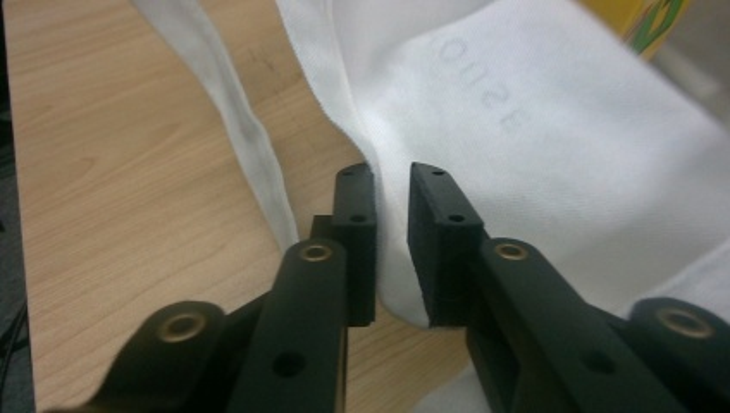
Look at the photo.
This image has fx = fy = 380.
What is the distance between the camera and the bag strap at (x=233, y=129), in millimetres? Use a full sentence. Along the camera's viewing axis, the bag strap at (x=233, y=129) is 220 millimetres out.
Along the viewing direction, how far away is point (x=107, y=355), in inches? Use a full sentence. Point (x=107, y=355) lies at roughly 6.1 inches from the camera.
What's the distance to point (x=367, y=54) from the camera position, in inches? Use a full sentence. The camera is separated from point (x=367, y=54) by 6.5 inches.
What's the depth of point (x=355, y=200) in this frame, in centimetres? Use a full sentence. Point (x=355, y=200) appears at a camera distance of 9.2 centimetres.
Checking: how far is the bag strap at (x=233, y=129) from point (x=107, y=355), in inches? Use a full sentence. Measured in 3D, the distance from the bag strap at (x=233, y=129) to point (x=107, y=355) is 5.1 inches.
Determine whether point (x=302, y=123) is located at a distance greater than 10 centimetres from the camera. yes
